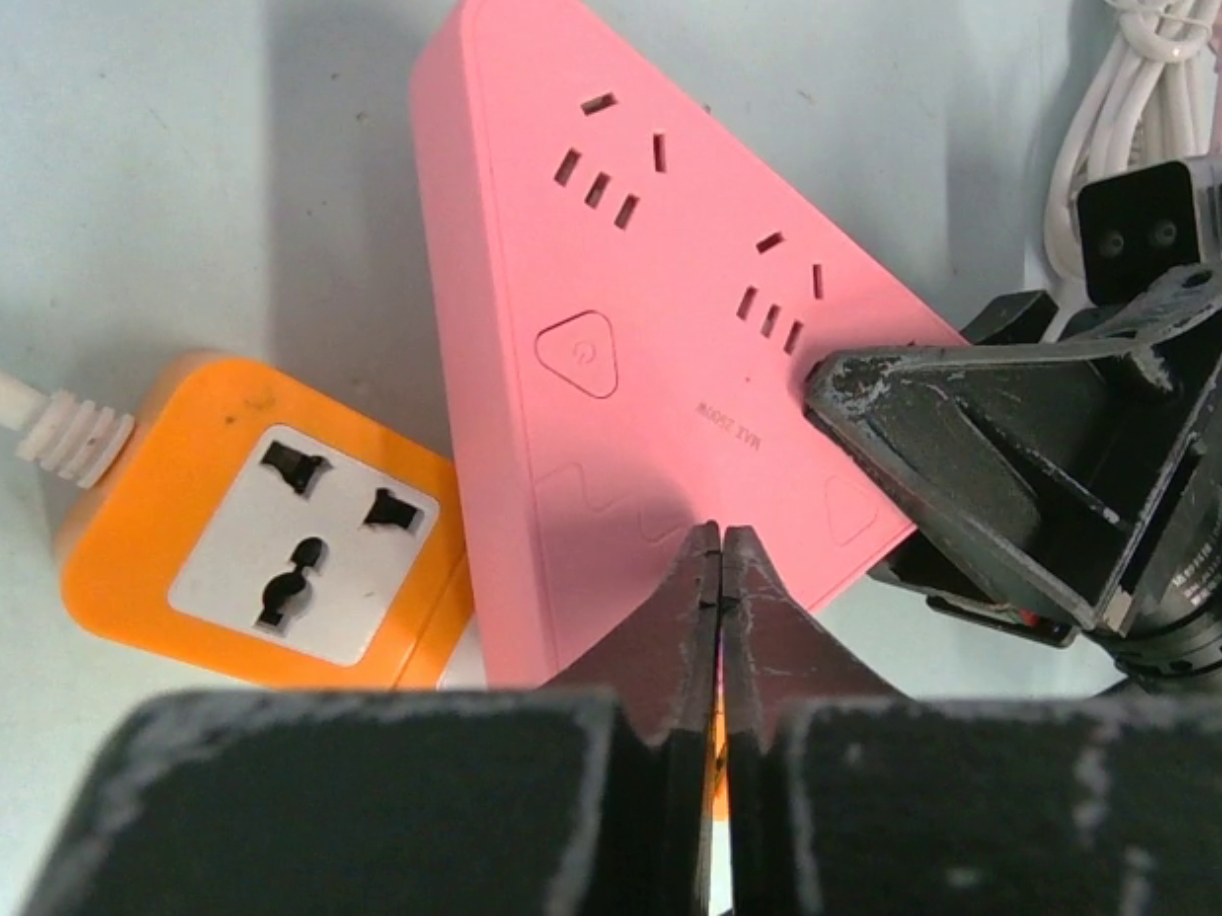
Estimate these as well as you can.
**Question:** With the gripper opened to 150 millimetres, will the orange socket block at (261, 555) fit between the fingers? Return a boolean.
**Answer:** True

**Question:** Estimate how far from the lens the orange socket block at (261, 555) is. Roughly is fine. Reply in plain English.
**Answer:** It's roughly 144 millimetres from the lens.

